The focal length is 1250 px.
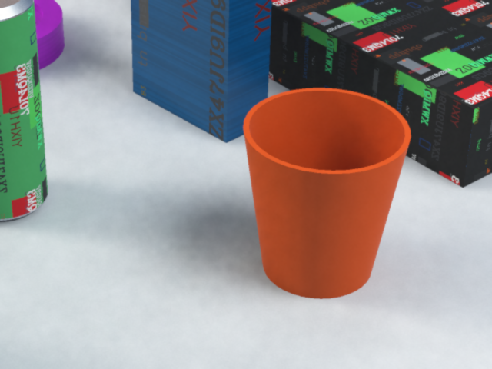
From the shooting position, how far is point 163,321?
0.654m

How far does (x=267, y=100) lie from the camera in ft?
2.210

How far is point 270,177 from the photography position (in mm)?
632

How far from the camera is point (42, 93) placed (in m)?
0.854

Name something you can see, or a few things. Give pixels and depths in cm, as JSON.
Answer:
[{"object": "cup", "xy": [323, 207], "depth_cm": 62.9}]

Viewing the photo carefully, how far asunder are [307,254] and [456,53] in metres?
0.212

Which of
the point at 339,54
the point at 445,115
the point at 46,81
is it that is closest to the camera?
the point at 445,115

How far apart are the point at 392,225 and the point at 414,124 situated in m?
0.080

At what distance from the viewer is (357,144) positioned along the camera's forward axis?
2.266ft

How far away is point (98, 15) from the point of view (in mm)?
957

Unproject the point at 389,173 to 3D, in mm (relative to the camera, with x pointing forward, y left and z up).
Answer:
(631, -72, 6)

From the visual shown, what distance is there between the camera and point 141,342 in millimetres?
640

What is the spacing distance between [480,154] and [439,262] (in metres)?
0.093

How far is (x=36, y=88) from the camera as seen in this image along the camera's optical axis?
695 mm

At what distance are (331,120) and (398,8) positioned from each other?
186 millimetres

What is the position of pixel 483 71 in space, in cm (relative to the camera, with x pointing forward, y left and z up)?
(77.5, -14.7, 7.0)

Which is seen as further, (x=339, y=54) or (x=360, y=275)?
(x=339, y=54)

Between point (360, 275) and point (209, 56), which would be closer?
point (360, 275)
